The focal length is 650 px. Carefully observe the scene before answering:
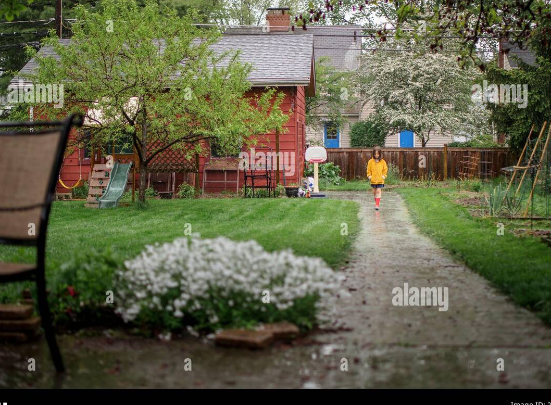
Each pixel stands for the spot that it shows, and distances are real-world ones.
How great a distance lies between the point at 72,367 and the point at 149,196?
14.5 m

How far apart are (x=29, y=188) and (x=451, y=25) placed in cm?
733

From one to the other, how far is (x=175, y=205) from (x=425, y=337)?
36.4 ft

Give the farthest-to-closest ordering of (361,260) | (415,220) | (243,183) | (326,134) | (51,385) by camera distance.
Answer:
(326,134)
(243,183)
(415,220)
(361,260)
(51,385)

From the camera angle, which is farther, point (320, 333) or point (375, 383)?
point (320, 333)

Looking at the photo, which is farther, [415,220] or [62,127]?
[415,220]

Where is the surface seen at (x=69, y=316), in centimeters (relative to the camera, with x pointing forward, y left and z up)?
(465, 148, -82)

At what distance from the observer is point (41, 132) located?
3.77m

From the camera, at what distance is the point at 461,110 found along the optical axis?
2791cm

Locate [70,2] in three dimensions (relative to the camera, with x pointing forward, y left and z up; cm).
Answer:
(2604, 835, 816)

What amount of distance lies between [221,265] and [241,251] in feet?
0.70

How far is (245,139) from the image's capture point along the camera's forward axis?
1481cm

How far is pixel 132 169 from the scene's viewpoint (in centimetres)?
1854

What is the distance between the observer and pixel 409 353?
13.3ft

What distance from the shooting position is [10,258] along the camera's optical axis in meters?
6.33

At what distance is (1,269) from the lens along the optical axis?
3737mm

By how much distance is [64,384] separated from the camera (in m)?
3.52

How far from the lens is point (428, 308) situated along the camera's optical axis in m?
5.18

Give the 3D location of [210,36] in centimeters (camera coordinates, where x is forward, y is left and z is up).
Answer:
(1402, 142, 363)

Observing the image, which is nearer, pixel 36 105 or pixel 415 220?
pixel 415 220

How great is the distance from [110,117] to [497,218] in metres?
7.77

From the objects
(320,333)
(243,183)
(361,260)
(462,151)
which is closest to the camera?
(320,333)

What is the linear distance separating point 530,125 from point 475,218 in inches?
348
